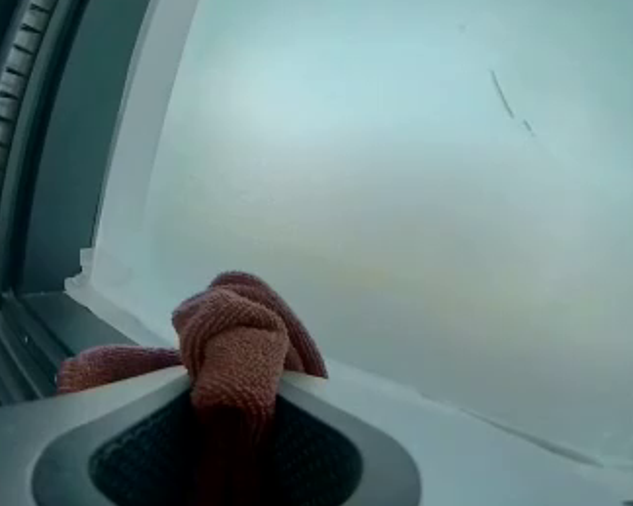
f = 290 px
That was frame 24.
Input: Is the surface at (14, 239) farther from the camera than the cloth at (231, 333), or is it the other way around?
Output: the surface at (14, 239)
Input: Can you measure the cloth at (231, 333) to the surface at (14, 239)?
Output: 15.9 centimetres
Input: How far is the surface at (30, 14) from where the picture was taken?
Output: 8.5 centimetres
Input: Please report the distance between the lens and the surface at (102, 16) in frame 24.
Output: 12.1 centimetres
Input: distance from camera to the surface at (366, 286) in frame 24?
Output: 12.5 centimetres
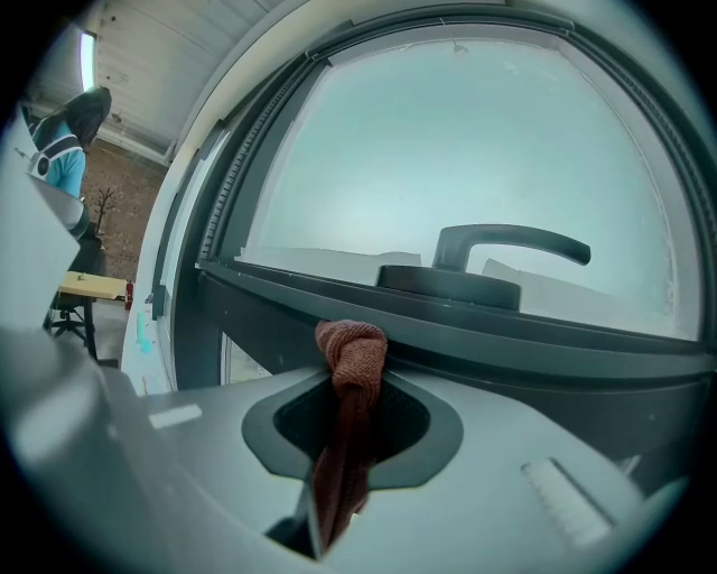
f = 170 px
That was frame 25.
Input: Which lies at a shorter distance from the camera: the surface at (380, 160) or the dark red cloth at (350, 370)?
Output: the dark red cloth at (350, 370)
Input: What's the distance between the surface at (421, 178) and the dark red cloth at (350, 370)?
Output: 20.8 centimetres
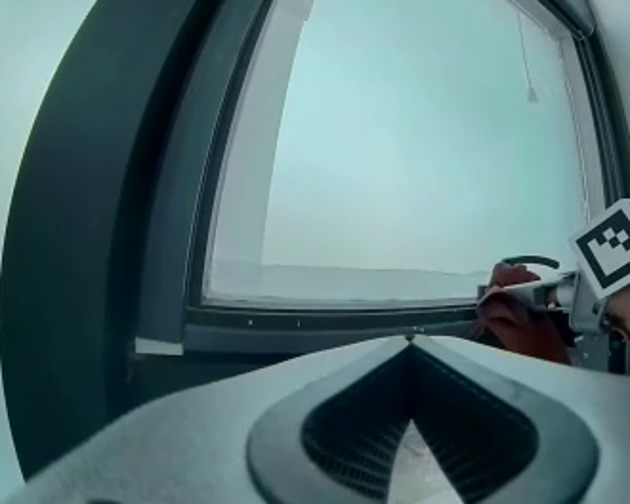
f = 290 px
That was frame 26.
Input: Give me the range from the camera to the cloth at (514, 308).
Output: 26.5 centimetres
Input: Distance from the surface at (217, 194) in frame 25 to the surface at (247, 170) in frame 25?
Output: 8.1 centimetres
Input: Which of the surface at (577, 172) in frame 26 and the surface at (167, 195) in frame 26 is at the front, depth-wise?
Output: the surface at (167, 195) in frame 26
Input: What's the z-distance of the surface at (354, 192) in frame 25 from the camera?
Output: 21.6 centimetres
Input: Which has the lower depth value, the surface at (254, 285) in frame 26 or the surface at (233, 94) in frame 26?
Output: the surface at (233, 94) in frame 26
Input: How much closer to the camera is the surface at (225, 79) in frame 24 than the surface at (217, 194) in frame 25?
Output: 12.4 centimetres
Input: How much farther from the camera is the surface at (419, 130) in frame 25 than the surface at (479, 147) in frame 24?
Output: 7.4 centimetres
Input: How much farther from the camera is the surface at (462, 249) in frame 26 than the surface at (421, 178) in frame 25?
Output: 19.1 centimetres
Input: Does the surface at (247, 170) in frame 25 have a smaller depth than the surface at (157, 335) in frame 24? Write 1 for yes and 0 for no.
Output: 0
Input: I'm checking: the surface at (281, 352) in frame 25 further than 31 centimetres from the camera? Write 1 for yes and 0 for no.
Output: 0
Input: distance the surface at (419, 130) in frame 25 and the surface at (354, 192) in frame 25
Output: 13.3 centimetres
